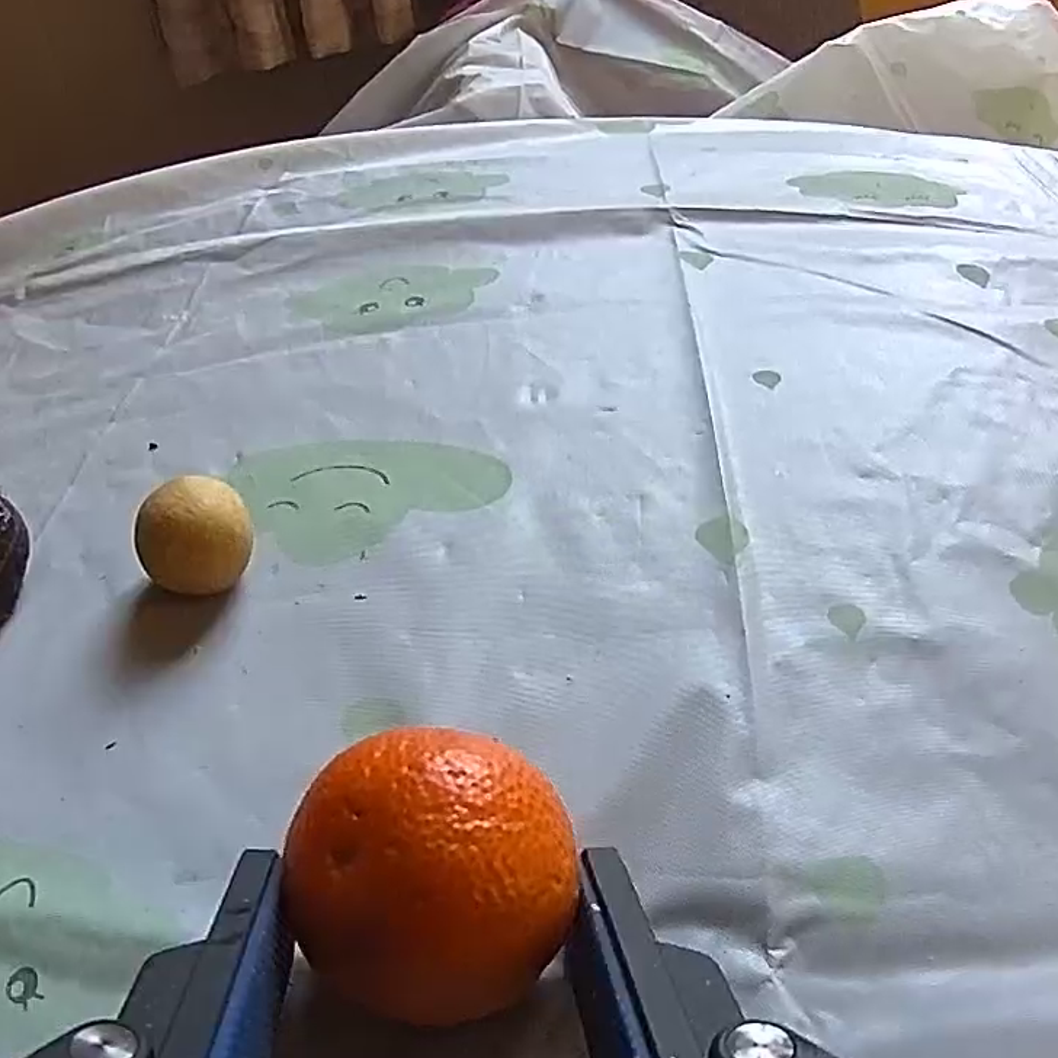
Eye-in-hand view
Edge to edge, the orange at column 429, row 845 spans 3.5 centimeters.
